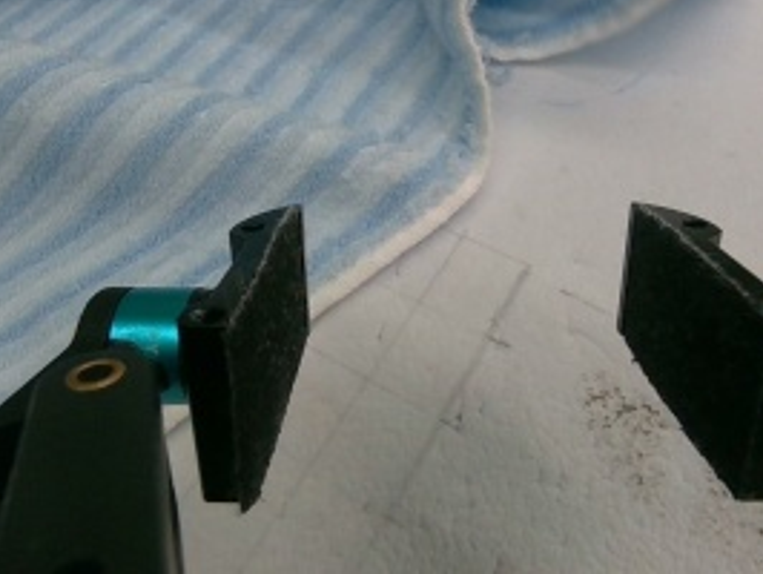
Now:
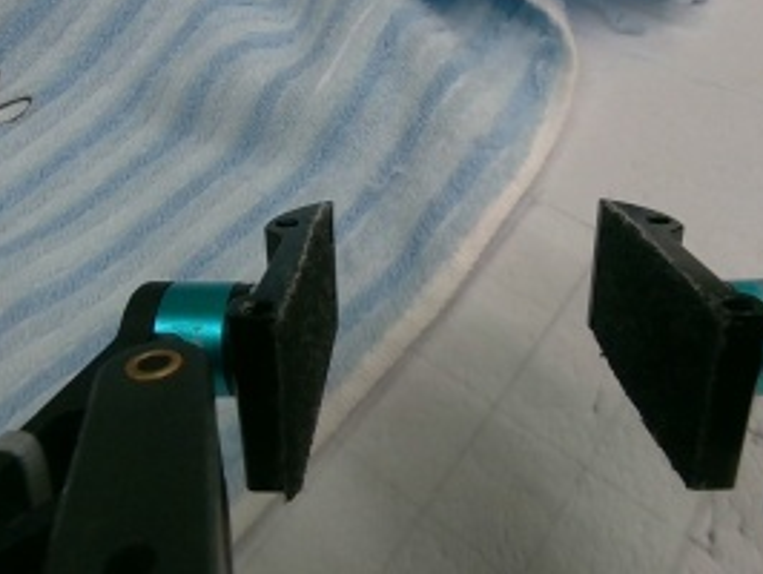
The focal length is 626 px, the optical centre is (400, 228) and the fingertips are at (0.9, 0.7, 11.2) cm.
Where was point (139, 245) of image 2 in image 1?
[14, 280]
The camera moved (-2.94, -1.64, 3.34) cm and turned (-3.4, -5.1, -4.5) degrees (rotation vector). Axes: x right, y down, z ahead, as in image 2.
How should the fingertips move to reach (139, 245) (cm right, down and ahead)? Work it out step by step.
Match in image 1: (14, 280)
Lens distortion: small
Without the rotation = (14, 280) rotated by (3.4, 5.1, 4.5) degrees = (86, 214)
Parallax in x = 86 - 139 = -53 px
Pixels from centre = 86 - 400 = -314 px
Depth = (focal length · move right - pixels from centre · move ahead) / parallax = (626 · (-2.94) - (-314) · 3.34) / (-53) = (-1840.44 - (-1048.76)) / (-53) = -791.68 / (-53) = 14.9 cm
Right of the camera = (x - centre x) · depth / focal length = (139 - 400) · 14.9 / 626 = -6.2 cm
Down from the camera = (y - centre y) · depth / focal length = (245 - 228) · 14.9 / 626 = 0.4 cm
From the fingertips = (right, down, depth) - fingertips = (-6.2, 0.4, 14.9) - (0.9, 0.7, 11.2) = (-7.1, -0.3, 3.7) cm
Between the fingers? no
